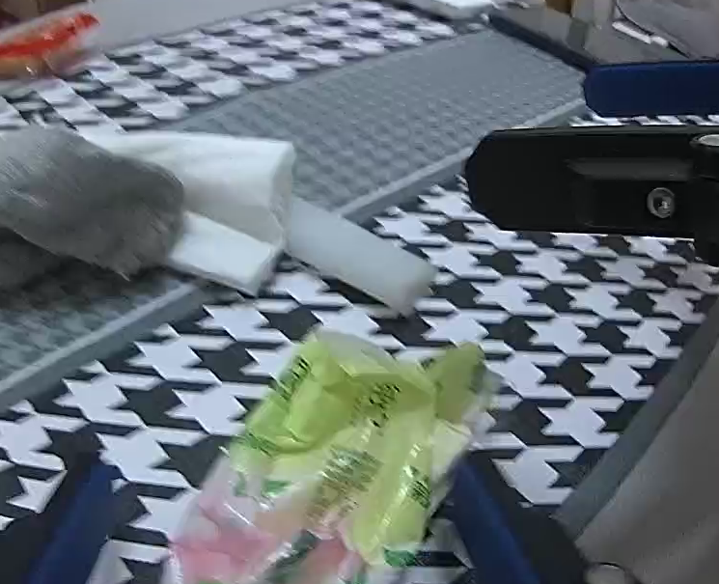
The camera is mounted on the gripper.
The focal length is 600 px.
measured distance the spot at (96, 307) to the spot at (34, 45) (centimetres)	24
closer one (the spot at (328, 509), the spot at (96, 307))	spot at (328, 509)
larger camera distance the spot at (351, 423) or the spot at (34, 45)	spot at (34, 45)
